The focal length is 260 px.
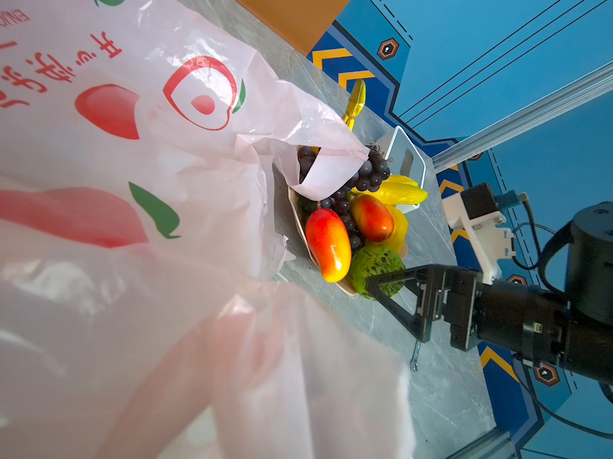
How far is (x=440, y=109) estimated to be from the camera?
72.9 centimetres

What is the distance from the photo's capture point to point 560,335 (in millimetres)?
209

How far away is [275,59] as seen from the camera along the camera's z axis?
0.476 metres

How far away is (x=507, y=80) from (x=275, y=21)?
58.6 centimetres

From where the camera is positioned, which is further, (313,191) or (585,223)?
(313,191)

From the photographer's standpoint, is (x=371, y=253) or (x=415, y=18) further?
(x=415, y=18)

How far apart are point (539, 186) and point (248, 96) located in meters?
0.820

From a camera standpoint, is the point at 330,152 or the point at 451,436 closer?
the point at 330,152

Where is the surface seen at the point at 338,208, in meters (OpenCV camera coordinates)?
(0.043, -0.027, 0.356)

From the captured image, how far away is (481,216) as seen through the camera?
0.855ft

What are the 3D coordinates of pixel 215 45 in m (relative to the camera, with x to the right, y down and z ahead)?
(-0.078, -0.147, 0.216)

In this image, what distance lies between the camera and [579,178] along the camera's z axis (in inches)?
25.24

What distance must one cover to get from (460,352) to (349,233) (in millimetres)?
475

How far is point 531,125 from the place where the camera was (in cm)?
73.8

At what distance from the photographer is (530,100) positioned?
0.711m

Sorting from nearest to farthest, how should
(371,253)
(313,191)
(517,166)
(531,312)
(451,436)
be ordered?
(531,312)
(313,191)
(371,253)
(451,436)
(517,166)

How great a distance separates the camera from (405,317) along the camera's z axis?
25.7 cm

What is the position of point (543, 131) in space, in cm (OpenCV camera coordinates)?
(65.7, -25.6, 72.0)

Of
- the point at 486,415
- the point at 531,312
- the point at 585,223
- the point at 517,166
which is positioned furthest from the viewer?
the point at 517,166

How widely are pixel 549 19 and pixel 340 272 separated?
67.9 centimetres

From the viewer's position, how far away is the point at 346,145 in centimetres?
26.8

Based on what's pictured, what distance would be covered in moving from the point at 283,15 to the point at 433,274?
0.537 m

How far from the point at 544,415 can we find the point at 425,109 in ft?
2.463
